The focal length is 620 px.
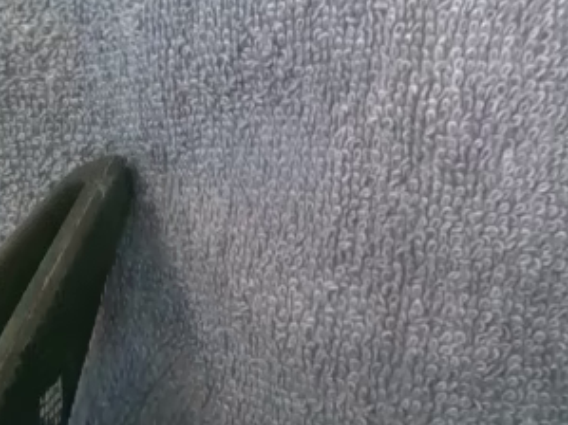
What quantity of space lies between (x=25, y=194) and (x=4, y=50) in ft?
0.098

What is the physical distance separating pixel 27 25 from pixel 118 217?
0.046 metres

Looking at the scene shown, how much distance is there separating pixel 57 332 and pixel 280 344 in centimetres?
3.5

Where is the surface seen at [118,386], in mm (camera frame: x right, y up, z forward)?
(-30, -32, 114)

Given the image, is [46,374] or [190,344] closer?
[46,374]

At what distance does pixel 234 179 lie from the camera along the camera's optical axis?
0.112 m

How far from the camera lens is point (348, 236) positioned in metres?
0.102

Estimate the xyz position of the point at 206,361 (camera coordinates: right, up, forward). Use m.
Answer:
(-0.014, -0.026, 0.109)

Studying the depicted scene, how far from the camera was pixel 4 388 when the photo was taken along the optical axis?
0.251ft

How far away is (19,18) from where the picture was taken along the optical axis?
127 mm

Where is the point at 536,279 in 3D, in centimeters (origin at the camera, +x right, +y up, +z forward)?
(3.9, -1.0, 9.4)

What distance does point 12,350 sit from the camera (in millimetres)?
81

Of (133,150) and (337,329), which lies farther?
(133,150)

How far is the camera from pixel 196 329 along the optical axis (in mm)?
111

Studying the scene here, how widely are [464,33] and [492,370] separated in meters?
0.054

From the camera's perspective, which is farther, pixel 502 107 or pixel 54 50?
pixel 54 50

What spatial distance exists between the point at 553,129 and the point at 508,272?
23mm

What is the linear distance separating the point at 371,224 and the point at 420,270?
0.011 m

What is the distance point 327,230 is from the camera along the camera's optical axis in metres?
0.103

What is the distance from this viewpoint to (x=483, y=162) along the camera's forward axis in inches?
3.79

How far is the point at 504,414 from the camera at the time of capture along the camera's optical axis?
0.093 meters
